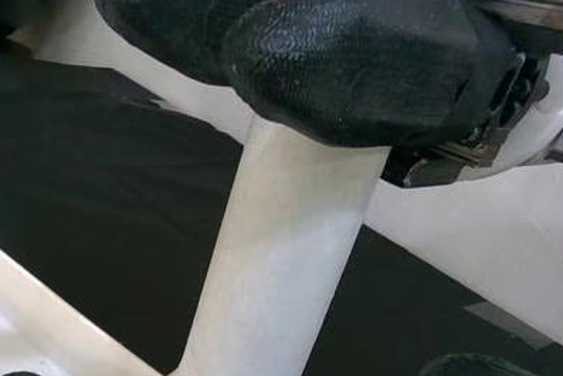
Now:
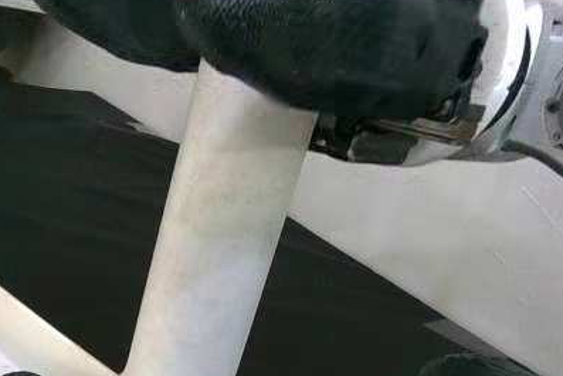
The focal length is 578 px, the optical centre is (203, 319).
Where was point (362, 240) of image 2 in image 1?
[399, 222]
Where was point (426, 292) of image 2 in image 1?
[468, 277]
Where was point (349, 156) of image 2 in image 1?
moved
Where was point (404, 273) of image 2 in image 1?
[445, 256]
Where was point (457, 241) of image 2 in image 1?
[503, 224]
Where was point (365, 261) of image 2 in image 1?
[402, 244]
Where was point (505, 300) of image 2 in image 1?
[555, 286]
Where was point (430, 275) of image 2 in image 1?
[473, 260]
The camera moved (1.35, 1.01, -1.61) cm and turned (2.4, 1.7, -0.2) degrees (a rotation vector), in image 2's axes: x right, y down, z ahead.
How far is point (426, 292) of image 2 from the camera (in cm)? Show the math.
In image 1: (468, 277)
Lens distortion: small
Corrected for the turn = (468, 277) rotated by (-2.4, -1.7, 0.2) degrees = (447, 303)
Parallax in x = 447 − 426 = 21 px
Pixels from centre = 447 − 203 = 244 px
Depth = (focal length × move right − pixels from centre × move ahead) ÷ parallax = (578 × 1.35 − 244 × (-1.61)) ÷ 21 = (780.3 − (-392.84)) ÷ 21 = 1173.14 ÷ 21 = 55.9 cm
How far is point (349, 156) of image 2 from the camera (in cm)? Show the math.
In image 1: it moved, so can't triangulate
Depth by eye ≈ 19.9 cm
